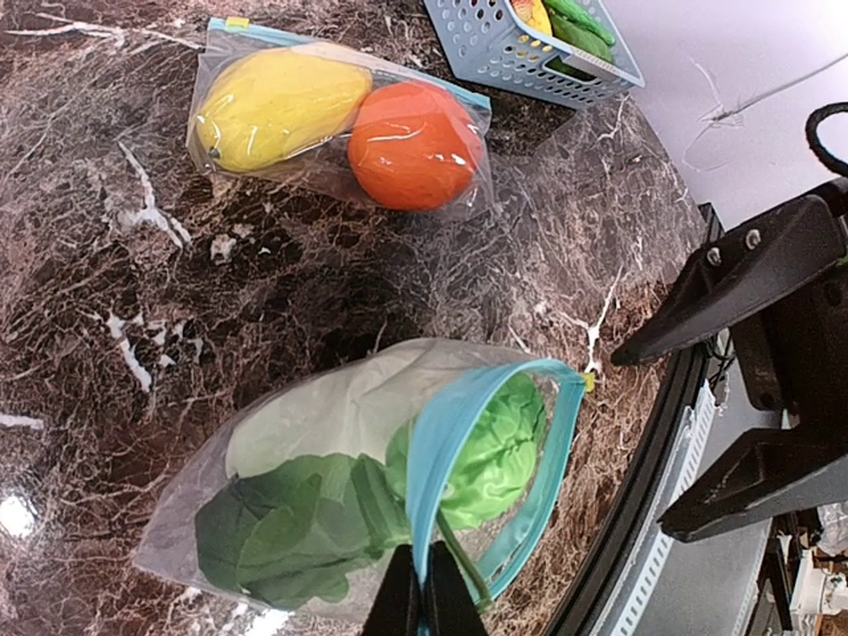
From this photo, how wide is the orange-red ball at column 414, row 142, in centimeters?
7 cm
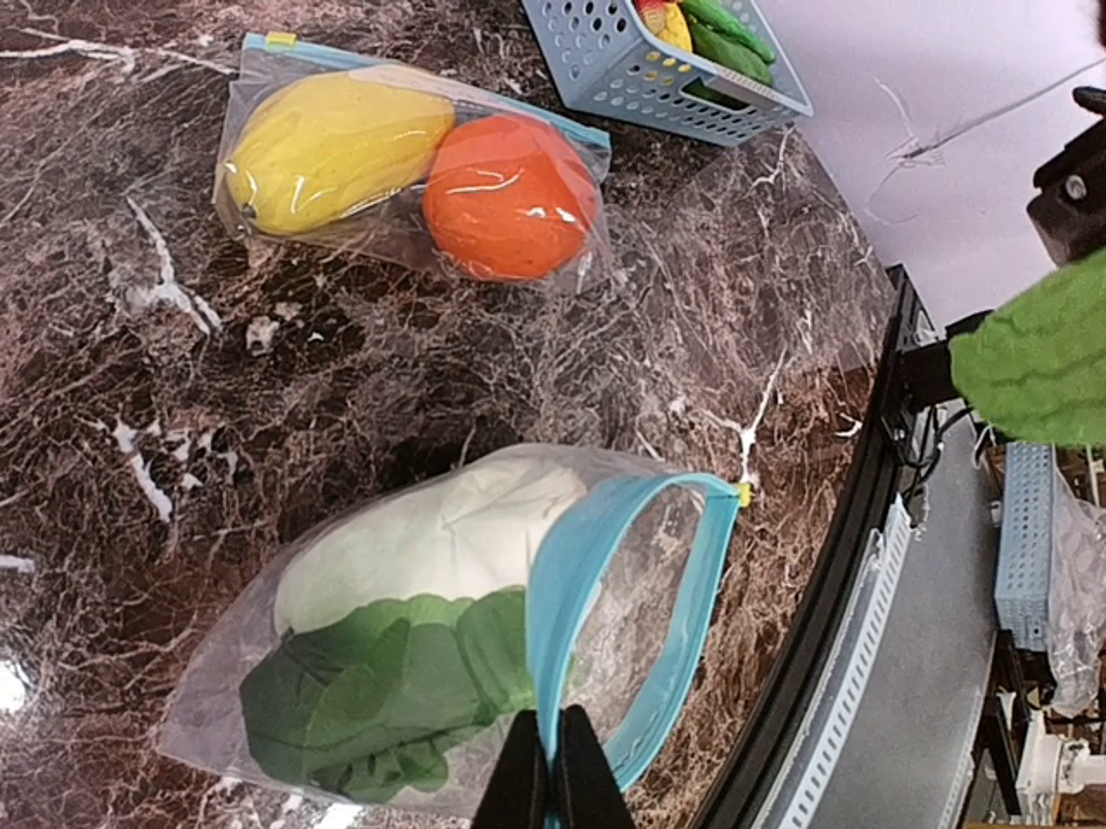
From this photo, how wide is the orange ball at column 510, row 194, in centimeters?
7 cm
